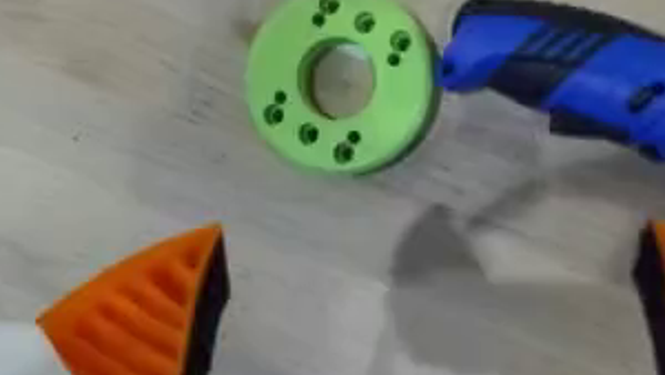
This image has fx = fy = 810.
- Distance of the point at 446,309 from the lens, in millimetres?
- 384 mm
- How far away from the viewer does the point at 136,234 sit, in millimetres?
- 426 mm
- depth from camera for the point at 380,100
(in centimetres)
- 37.2 cm
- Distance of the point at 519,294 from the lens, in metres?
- 0.375 m
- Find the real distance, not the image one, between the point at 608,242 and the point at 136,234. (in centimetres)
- 23.5 cm
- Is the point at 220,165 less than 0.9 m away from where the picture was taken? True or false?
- true
